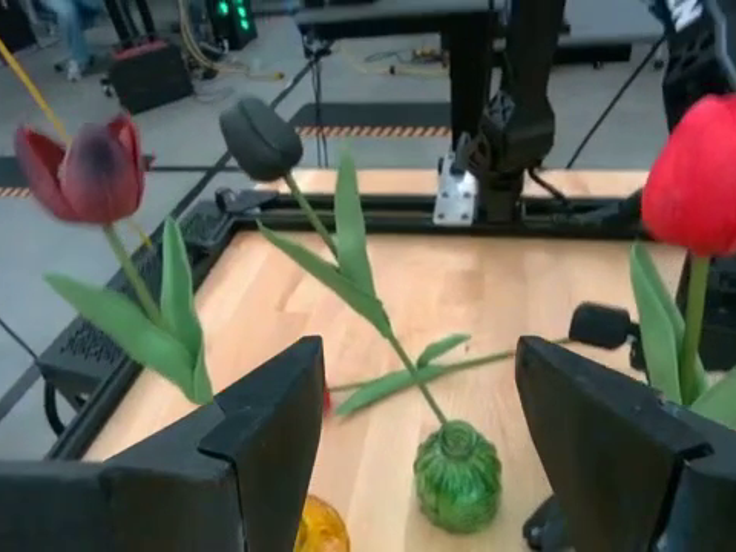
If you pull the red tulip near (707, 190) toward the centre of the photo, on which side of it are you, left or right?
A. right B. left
B
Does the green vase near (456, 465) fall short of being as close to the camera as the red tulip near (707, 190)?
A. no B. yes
B
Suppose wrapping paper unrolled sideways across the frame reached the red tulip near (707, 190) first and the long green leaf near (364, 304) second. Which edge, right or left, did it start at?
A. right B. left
A
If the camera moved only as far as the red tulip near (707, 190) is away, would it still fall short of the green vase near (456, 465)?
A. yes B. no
A
